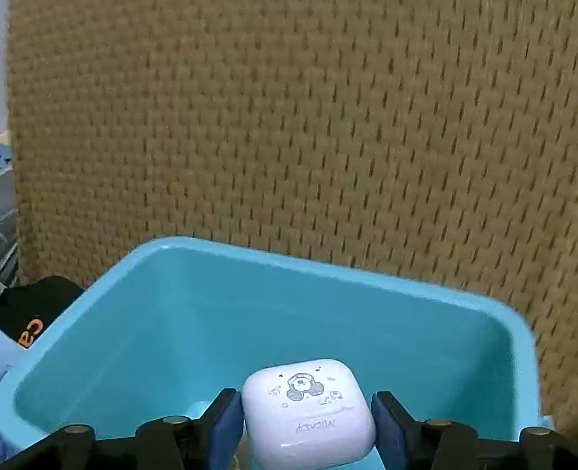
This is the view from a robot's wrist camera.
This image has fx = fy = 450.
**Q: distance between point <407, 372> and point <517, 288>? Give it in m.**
Best guess: 0.102 meters.

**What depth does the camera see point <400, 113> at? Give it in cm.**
I'd say 28.8 centimeters.

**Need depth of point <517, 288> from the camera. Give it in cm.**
Maybe 29.1 centimeters.

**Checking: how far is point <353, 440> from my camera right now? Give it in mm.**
Estimated at 117 millimeters.

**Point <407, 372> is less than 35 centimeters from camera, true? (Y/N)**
Y.

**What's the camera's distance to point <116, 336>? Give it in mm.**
272 millimeters.

